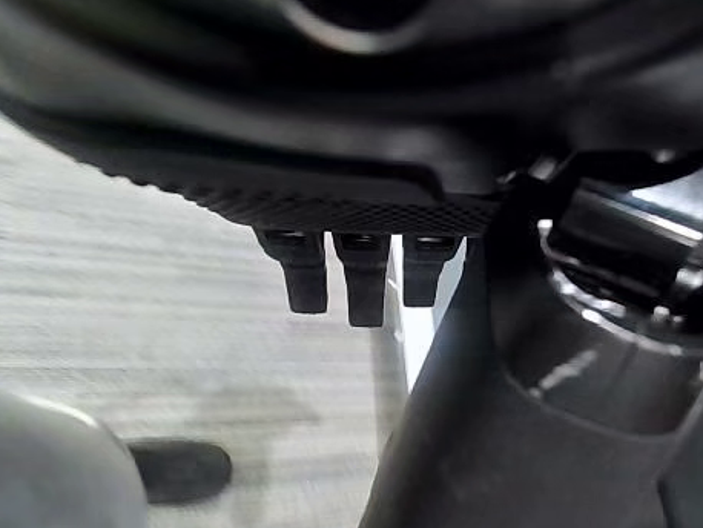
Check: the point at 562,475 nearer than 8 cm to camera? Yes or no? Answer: Yes
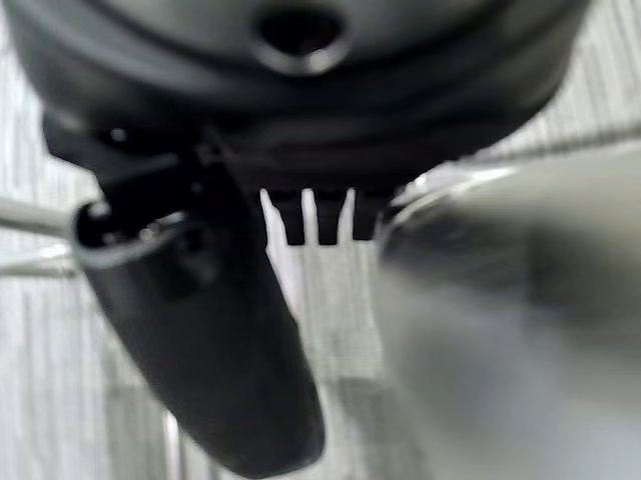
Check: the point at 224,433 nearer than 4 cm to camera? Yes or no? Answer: No
